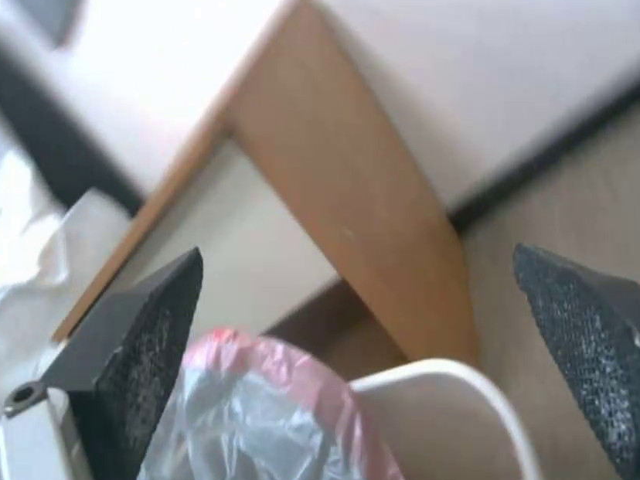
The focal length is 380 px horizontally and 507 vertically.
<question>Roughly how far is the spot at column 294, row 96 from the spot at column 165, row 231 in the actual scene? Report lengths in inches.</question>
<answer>Roughly 7in in a straight line.</answer>
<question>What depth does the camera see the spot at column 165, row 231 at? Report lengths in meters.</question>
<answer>Around 0.38m.</answer>
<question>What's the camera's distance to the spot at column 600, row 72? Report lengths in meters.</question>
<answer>It's roughly 0.55m from the lens.</answer>
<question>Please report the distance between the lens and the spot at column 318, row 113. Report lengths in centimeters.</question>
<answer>That's 44cm.</answer>
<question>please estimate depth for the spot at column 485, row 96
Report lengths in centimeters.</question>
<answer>Somewhere near 59cm.</answer>
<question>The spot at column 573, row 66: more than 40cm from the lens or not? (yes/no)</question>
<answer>yes</answer>
